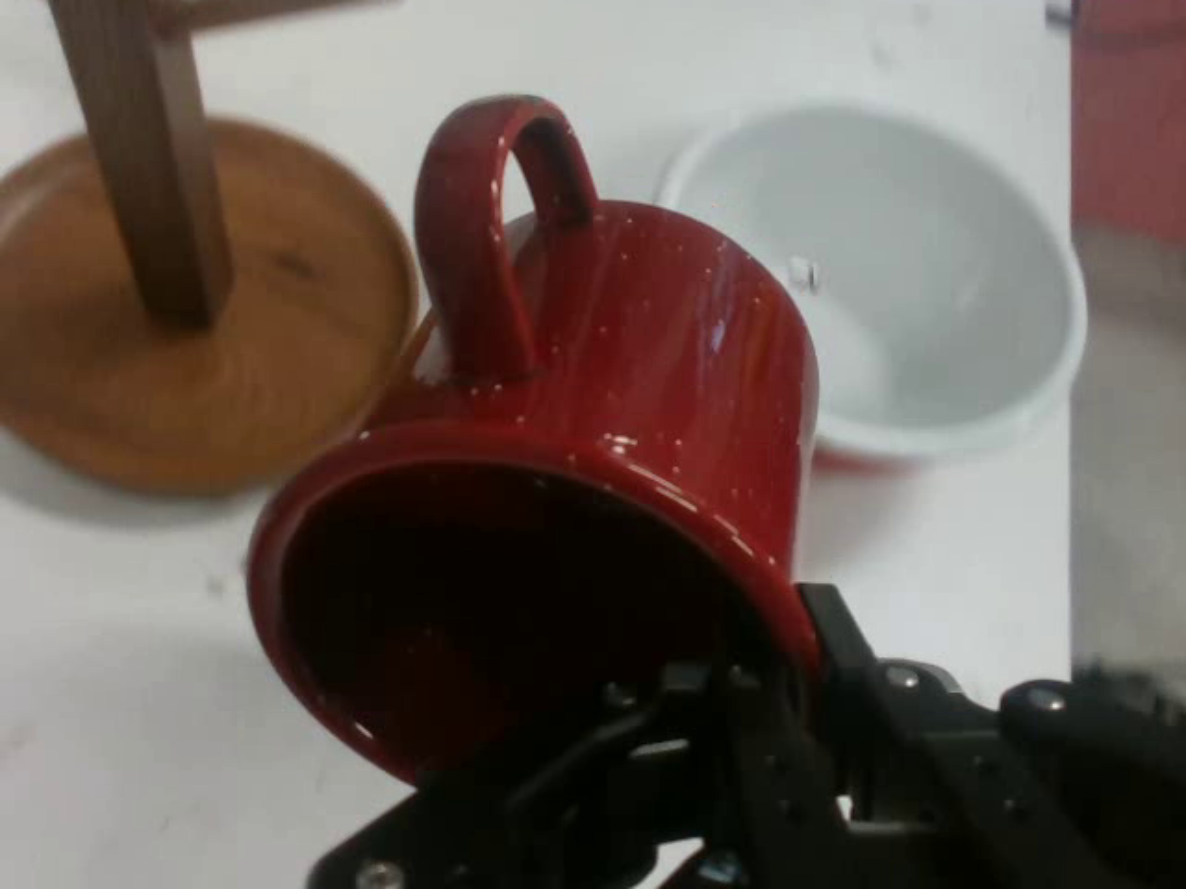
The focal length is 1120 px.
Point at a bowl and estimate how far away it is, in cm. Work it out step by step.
Position in the image: (936, 287)
Edge pixels: (788, 107), (1011, 442)
Apparent size = √((1011 - 788)² + (442 - 107)²) = 402 px
Real size ≈ 14.7 cm
Distance = focal length · real size / apparent size = 1120 · 14.7 / 402 = 41.0 cm
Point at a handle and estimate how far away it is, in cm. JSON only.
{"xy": [467, 267], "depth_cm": 13.7}
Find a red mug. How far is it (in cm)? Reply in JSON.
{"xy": [632, 473], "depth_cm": 13.6}
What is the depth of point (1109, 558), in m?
1.393
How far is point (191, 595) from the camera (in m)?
0.357
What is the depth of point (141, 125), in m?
0.297
